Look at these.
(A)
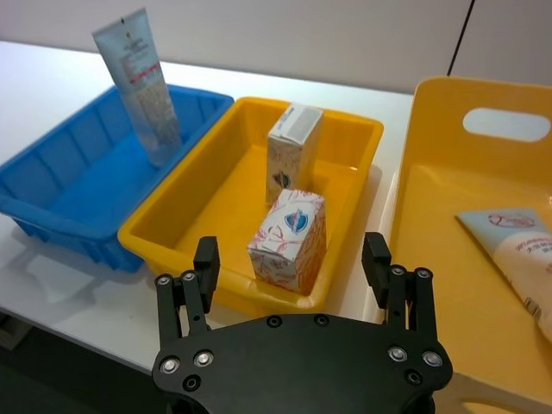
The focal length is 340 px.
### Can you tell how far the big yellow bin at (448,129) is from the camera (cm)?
37.9 cm

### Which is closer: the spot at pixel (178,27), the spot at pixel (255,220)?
the spot at pixel (255,220)

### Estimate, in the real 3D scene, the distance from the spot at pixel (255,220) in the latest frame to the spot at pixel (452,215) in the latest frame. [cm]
21.8 cm

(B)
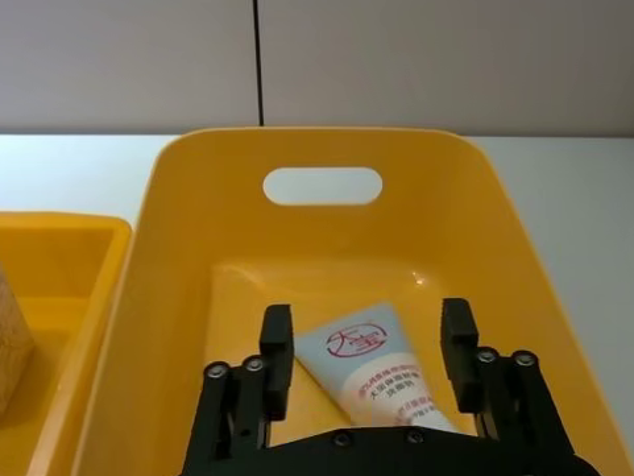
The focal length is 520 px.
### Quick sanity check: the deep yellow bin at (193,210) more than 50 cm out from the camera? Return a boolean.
false

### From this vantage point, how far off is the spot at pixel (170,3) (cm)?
44.2 cm

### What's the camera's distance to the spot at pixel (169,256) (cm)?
30.8 cm

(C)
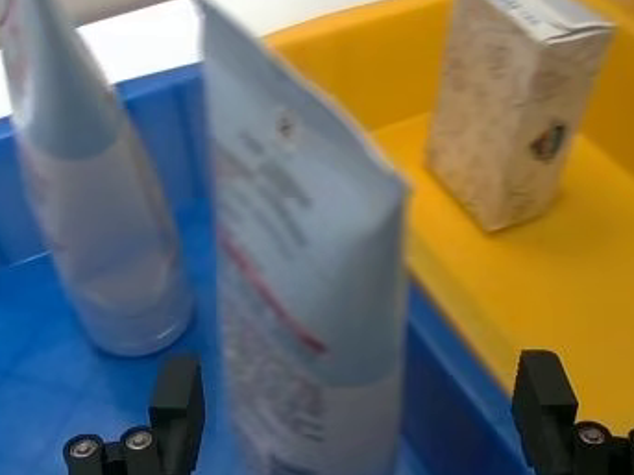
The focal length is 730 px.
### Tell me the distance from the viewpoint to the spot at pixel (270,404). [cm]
17.5 cm

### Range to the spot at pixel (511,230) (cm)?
34.8 cm

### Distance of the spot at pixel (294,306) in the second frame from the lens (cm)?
37.6 cm

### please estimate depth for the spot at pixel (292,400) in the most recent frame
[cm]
16.5 cm

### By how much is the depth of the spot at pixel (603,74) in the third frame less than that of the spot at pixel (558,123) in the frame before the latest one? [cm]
15.3 cm

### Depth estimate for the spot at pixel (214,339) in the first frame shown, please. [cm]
11.4 cm

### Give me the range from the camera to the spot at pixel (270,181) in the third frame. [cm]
14.1 cm

